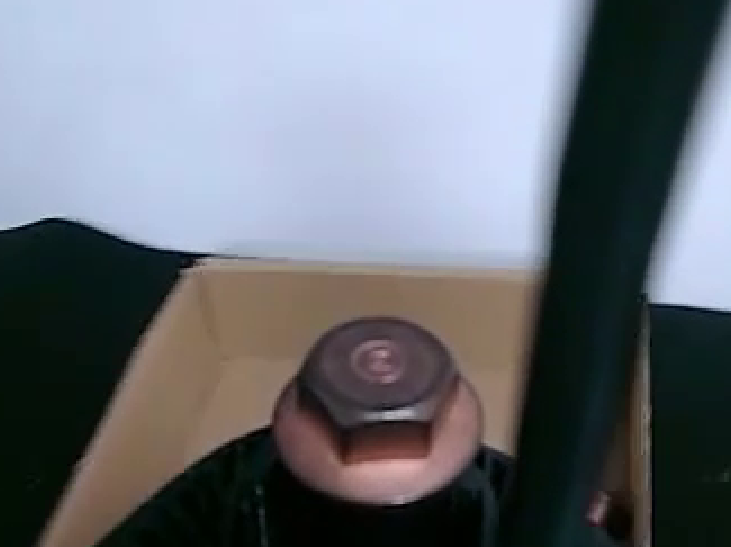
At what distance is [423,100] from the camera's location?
0.366 m

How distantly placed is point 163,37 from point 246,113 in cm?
4.0

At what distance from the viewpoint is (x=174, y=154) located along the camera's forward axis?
0.414 m

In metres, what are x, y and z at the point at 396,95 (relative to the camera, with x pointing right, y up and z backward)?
(0.011, 0.064, -0.368)

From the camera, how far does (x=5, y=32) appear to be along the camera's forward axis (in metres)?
0.400

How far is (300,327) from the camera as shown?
0.380m

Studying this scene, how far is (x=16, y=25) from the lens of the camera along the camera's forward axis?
1.300ft

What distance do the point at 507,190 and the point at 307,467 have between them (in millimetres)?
282

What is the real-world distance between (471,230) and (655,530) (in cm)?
13.9

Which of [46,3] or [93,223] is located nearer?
[46,3]

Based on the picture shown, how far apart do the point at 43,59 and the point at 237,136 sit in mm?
79

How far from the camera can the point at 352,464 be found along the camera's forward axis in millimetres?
105

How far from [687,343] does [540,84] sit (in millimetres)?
112

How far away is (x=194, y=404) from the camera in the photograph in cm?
35.6

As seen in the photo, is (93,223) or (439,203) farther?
(93,223)

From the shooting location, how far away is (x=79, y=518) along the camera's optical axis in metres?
0.282

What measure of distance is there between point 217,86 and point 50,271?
125 mm

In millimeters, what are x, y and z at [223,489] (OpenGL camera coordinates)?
(-16, -24, -113)

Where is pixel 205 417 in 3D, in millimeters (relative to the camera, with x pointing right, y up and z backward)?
(-56, -51, -361)

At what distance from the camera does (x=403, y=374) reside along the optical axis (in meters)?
0.106

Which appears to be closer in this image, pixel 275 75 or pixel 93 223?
pixel 275 75
